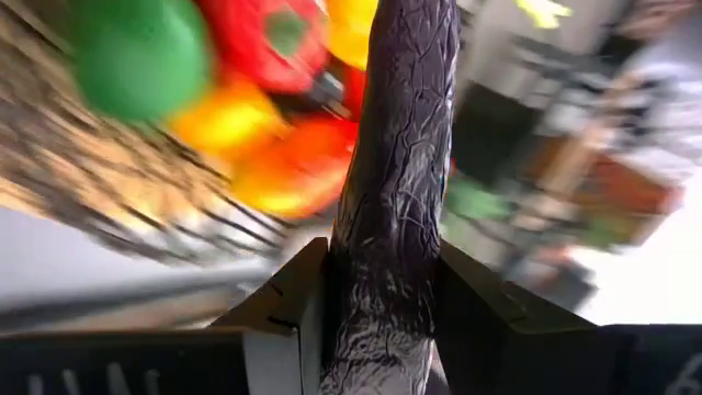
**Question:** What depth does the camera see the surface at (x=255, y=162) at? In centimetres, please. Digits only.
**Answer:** 23.6

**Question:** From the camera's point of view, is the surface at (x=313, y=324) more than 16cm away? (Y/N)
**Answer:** N.

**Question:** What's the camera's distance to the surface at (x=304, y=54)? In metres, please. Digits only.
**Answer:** 0.203

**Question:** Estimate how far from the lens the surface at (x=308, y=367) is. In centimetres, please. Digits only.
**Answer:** 6.6

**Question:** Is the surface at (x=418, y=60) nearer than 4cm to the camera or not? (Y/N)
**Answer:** N.

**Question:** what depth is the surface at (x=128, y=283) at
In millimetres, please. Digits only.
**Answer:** 295

